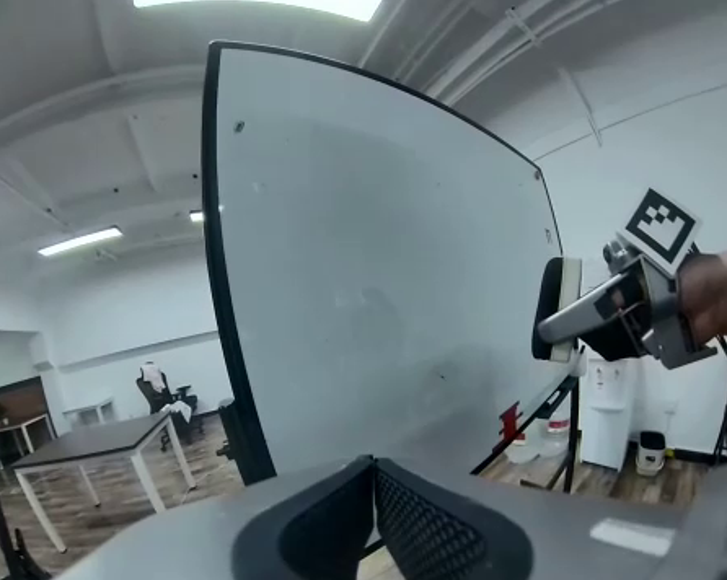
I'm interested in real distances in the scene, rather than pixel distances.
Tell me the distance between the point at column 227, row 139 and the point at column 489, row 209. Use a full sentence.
The distance of the point at column 227, row 139 from the point at column 489, row 209 is about 58.7 cm.
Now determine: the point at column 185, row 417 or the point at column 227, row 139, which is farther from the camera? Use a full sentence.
Depth comparison of the point at column 185, row 417 and the point at column 227, row 139: the farther is the point at column 185, row 417.
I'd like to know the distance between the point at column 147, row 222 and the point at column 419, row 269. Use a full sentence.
Measured point to point, the point at column 147, row 222 and the point at column 419, row 269 are 469.7 cm apart.
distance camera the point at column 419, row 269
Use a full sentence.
Along the camera's viewing axis, the point at column 419, row 269 is 42.6 cm out.
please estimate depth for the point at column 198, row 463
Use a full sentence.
Relative to the camera, the point at column 198, row 463 sits at a depth of 193.3 cm.
